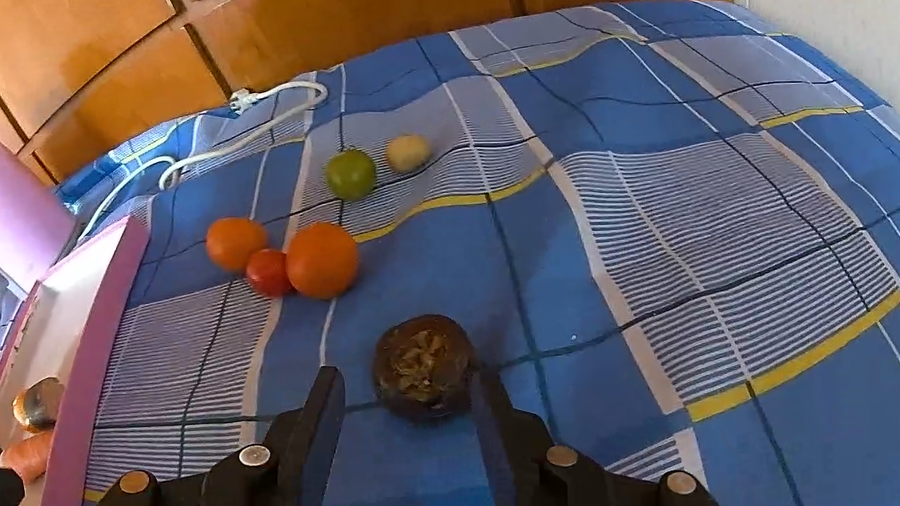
**Question:** In top-left-origin pixel coordinates, would checking whether the y of the green fruit at (350, 173) is below the y of the red tomato at (265, 269) numerically return true?
**Answer:** Yes

**Question:** If a scanner read this picture from top to bottom, which of the green fruit at (350, 173) or the red tomato at (265, 269) would get scanned first?
**Answer:** The green fruit

**Question:** Is the red tomato at (265, 269) lost if only the left half of the frame is kept?
**Answer:** No

**Question:** Hit the red tomato at (265, 269) from its right side, as seen in the image: would it move toward the picture's middle?
**Answer:** No

